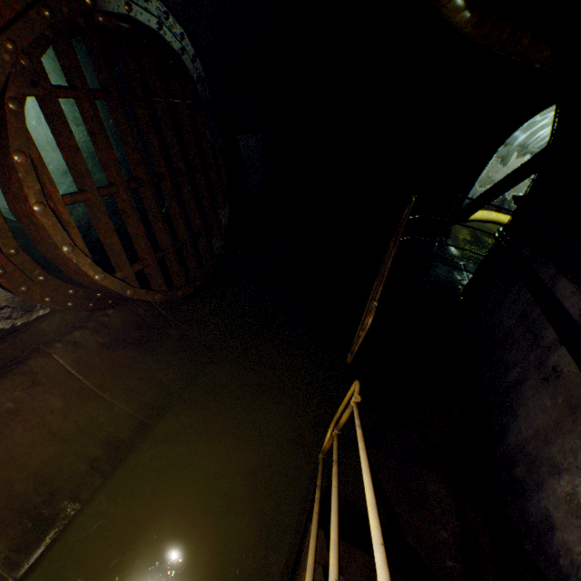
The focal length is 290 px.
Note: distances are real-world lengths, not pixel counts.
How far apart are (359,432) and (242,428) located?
185 cm

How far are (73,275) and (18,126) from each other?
1.07 meters

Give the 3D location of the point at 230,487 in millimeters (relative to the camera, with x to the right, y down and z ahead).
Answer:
(-575, 1881, 2768)

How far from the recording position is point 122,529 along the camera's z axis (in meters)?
2.36

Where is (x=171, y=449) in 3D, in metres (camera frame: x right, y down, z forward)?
(-1.20, 1.60, 2.92)

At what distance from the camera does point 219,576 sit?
2275mm

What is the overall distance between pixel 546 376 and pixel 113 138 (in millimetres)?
6113

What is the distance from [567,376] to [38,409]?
453 cm

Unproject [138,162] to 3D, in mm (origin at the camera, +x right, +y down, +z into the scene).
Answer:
(-1454, -1228, 2777)

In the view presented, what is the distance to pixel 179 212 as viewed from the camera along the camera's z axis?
3.27 metres

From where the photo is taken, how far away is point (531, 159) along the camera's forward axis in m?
7.50

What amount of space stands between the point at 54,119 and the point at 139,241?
1093 mm

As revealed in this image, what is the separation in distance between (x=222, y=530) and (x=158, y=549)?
1.66 feet

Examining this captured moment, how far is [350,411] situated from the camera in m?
2.50

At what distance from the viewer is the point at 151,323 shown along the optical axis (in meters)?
3.82

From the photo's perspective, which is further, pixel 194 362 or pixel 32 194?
pixel 194 362

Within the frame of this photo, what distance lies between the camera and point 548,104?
21.8ft

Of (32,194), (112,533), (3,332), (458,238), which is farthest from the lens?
(458,238)

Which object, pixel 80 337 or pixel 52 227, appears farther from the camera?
pixel 80 337

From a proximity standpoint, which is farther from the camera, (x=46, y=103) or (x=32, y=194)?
(x=46, y=103)

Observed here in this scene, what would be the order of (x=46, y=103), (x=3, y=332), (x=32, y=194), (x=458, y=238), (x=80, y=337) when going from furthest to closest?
(x=458, y=238)
(x=80, y=337)
(x=3, y=332)
(x=46, y=103)
(x=32, y=194)

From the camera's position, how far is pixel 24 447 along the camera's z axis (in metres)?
2.49

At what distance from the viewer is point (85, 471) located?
251cm
